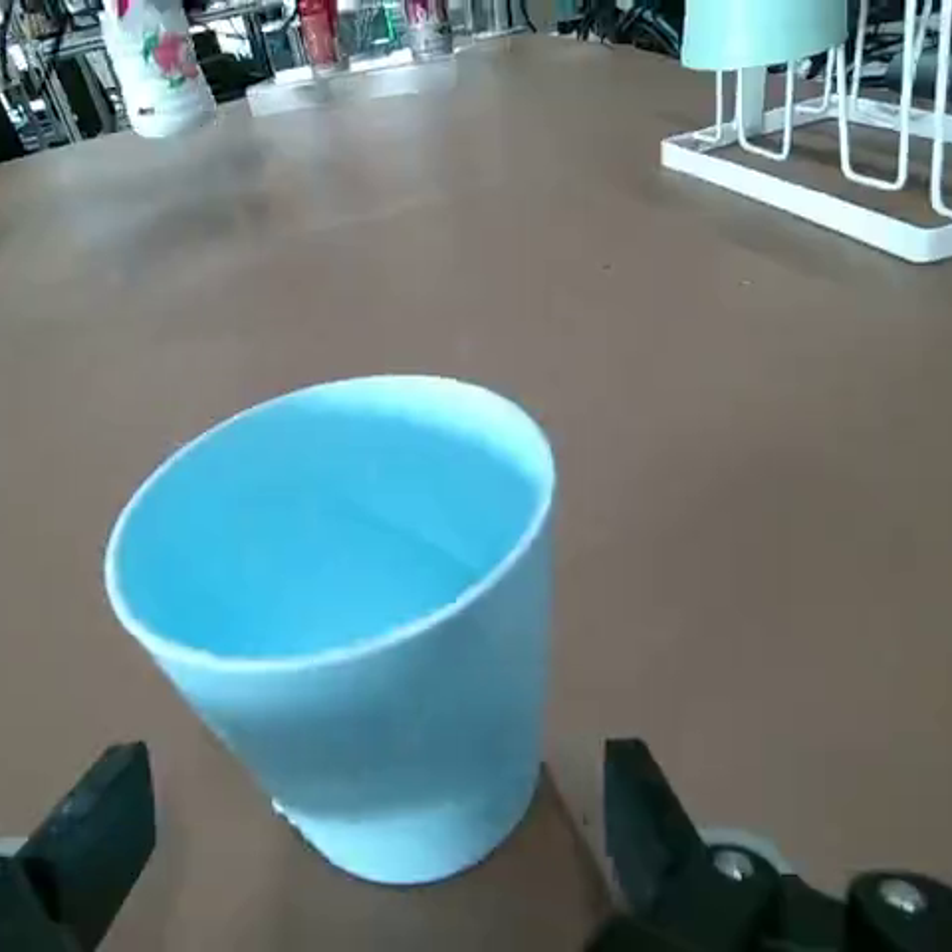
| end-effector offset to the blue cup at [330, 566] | Left 1.2 cm, up 3.4 cm, forward 1.5 cm |
